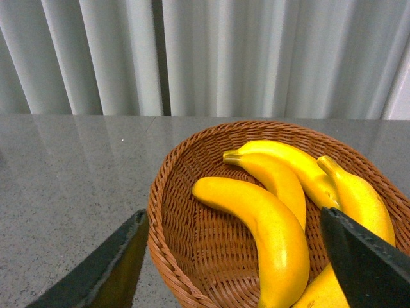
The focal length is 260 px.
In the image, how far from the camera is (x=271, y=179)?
12.88 inches

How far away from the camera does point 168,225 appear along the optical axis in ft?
0.81

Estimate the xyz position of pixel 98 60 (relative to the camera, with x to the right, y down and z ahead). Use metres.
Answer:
(-0.244, -0.223, 0.583)

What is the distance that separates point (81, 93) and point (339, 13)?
0.61 metres

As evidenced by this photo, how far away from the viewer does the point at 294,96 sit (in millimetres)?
627

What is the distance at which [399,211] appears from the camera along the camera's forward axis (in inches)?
9.86

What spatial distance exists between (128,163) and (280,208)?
287 millimetres

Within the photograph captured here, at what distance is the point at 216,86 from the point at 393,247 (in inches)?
22.82

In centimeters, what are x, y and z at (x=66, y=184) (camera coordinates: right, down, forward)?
(-21.3, 4.2, 38.8)

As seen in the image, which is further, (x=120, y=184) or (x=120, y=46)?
(x=120, y=46)

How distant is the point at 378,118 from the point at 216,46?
1.416ft

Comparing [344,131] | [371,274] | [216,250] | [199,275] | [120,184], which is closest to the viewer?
[371,274]

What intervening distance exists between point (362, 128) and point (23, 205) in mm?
651

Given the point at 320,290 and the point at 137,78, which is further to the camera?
the point at 137,78

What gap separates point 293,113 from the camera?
645 millimetres

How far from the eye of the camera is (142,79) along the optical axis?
0.61 metres

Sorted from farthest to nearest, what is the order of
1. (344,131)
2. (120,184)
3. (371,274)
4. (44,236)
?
(344,131) → (120,184) → (44,236) → (371,274)

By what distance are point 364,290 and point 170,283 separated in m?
0.13

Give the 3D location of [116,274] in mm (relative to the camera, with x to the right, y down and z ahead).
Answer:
(-25, 33, 70)

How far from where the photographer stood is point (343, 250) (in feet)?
0.28

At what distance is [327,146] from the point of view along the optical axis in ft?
1.20

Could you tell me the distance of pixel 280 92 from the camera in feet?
2.00

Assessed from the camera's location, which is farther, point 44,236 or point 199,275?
point 44,236
